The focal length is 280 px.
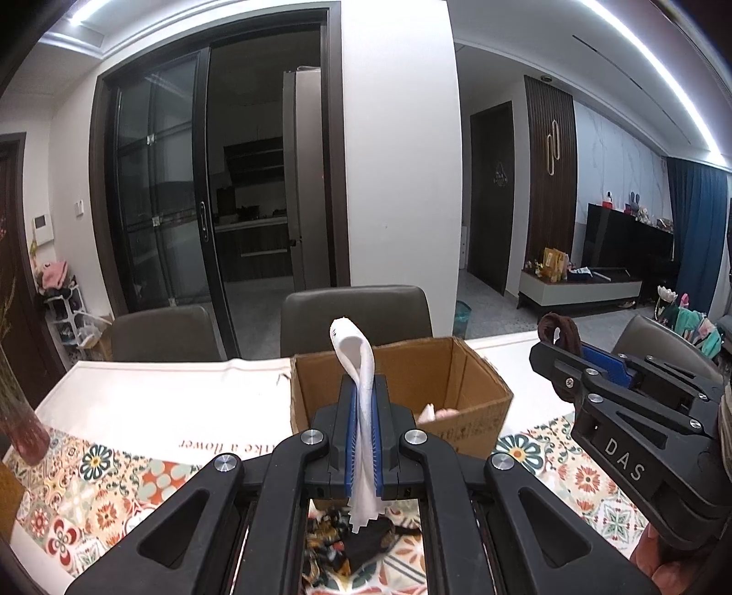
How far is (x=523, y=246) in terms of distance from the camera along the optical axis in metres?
2.304

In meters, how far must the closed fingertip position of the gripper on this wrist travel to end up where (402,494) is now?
0.069

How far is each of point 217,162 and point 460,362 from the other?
11.792ft

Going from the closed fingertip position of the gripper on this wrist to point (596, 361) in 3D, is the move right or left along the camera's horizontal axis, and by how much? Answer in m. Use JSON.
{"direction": "right", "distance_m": 0.131}

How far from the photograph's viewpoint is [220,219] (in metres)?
3.137

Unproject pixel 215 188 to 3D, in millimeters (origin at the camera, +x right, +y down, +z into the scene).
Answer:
(-1843, -1531, 2933)

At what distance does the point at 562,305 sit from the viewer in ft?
6.835

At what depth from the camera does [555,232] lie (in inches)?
86.56

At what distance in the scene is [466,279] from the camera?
3288mm

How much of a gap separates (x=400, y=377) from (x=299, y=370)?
0.467 feet

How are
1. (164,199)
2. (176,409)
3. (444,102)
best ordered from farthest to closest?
(164,199)
(444,102)
(176,409)

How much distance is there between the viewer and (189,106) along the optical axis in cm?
98.7

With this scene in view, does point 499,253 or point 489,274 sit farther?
point 489,274

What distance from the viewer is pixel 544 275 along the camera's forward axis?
6.930 ft

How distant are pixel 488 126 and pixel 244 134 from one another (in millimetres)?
2839

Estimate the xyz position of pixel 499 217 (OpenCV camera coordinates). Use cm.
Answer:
(148.7, -102.2, 267.9)

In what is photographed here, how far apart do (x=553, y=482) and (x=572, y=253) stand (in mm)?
2922

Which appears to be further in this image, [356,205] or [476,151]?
[476,151]

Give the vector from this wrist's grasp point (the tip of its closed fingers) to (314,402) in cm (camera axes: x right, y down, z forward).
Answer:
(-6.9, 9.5, 25.1)

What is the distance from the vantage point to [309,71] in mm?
1097

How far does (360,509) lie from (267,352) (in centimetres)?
197.4

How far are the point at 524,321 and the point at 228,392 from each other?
95.95 inches

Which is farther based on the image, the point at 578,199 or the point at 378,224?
the point at 578,199

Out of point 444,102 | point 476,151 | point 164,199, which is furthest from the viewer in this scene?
point 476,151

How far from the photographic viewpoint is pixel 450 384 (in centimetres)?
41.0

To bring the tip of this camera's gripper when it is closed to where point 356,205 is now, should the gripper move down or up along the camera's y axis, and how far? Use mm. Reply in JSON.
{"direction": "up", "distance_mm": 535}

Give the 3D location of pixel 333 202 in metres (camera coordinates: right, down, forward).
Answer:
(-0.136, -0.511, 1.246)
